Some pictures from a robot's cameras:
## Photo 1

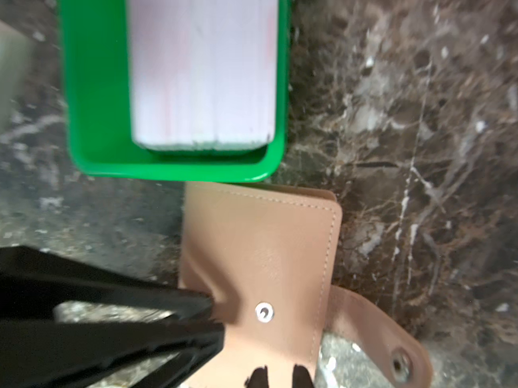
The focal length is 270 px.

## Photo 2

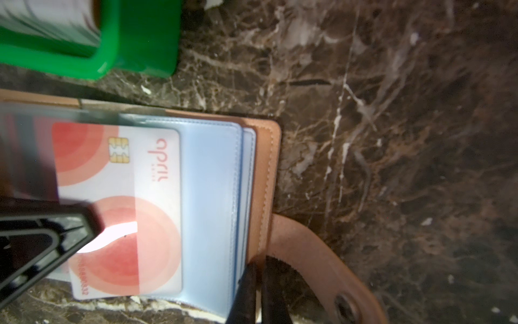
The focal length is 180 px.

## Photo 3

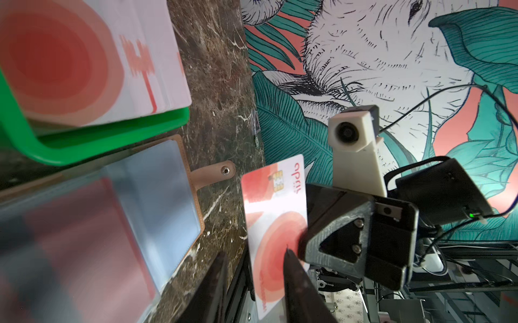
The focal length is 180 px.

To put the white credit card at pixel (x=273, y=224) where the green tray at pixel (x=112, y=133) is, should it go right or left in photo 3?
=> left
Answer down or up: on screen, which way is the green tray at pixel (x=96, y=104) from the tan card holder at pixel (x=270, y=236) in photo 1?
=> up
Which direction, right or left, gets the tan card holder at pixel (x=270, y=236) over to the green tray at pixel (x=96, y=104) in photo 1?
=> left
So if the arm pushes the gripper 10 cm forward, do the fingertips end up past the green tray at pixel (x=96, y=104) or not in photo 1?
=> yes
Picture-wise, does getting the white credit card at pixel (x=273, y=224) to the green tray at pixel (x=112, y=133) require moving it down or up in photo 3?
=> up
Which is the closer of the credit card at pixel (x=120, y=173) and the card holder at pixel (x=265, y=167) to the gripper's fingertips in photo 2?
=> the card holder
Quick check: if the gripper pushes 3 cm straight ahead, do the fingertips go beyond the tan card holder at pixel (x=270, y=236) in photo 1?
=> no
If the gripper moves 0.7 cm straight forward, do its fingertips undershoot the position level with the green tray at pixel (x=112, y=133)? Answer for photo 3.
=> yes
